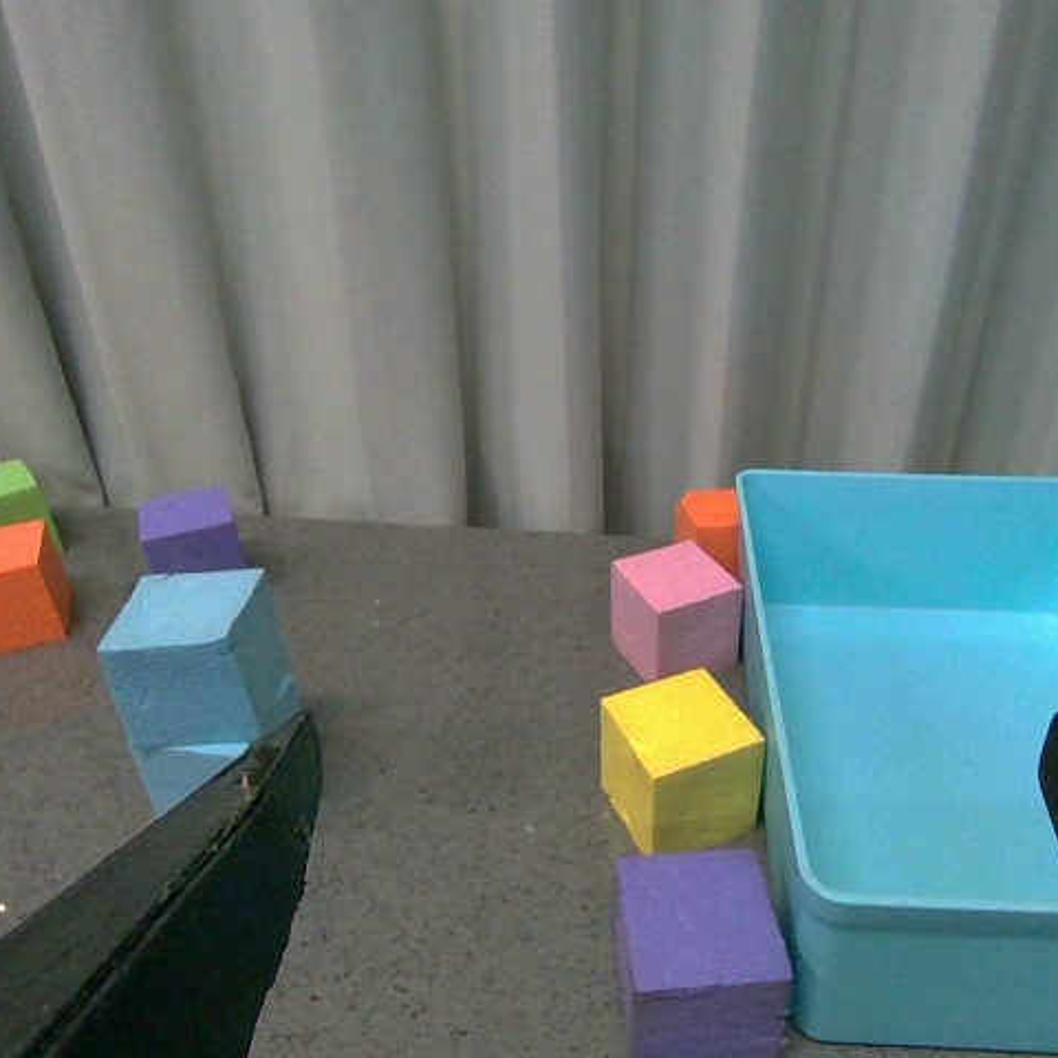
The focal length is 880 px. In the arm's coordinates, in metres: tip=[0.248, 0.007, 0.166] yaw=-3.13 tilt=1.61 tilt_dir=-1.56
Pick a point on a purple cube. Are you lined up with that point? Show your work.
Purple cube: pixel (706, 968)
Spot straight below the gripper: below the picture
Gap right in the picture ≈ 0.026 m
Gap up in the picture ≈ 0.126 m
Picture right, in the arm's axes = (cos(yaw), sin(yaw)) = (cos(-3.13), sin(-3.13)) = (-1.000, -0.012)
Picture up, in the arm's axes = (-sin(yaw), cos(yaw)) = (0.012, -1.000)
Move = gap right × picture right + gap up × picture up = 0.026 × (-1.000, -0.012) + 0.126 × (0.012, -1.000) = (-0.024, -0.126) m
New position = tip + move = (0.248, 0.007) + (-0.024, -0.126) = (0.224, -0.119) m
Distance to move = √((-0.024)² + (-0.126)²) = 0.128 m
Lined up (within 0.02 m)? 0.128 ≥ 0.02, so no
